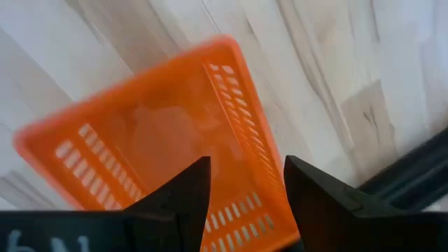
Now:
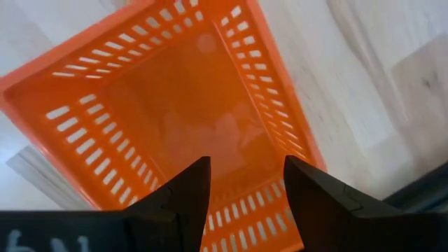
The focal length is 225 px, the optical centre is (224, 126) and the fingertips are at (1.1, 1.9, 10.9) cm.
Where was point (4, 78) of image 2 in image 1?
[23, 129]
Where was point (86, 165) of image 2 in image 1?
[83, 187]
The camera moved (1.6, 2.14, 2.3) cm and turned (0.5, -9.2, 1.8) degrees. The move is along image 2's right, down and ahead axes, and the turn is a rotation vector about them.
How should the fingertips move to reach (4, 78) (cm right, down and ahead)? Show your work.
Match in image 1: (23, 129)
Lens distortion: small
With the camera's turn undone = (23, 129) rotated by (-0.5, 9.2, -1.8) degrees = (80, 136)
Shift in x = 80 − 4 = 76 px
Pixels from centre = 80 − 224 = -144 px
Depth = (focal length × move right − pixels from centre × move ahead) ÷ shift = (225 × 1.6 − (-144) × 2.3) ÷ 76 = (360 − (-331.2)) ÷ 76 = 691.2 ÷ 76 = 9.1 cm
Right of the camera = (x − centre x) × depth ÷ focal length = (4 − 224) × 9.1 ÷ 225 = -8.9 cm
Down from the camera = (y − centre y) × depth ÷ focal length = (78 − 126) × 9.1 ÷ 225 = -1.9 cm
From the fingertips = (right, down, depth) − fingertips = (-8.9, -1.9, 9.1) − (1.1, 1.9, 10.9) = (-10.0, -3.8, -1.8) cm
Would the fingertips close on that exact spot? no
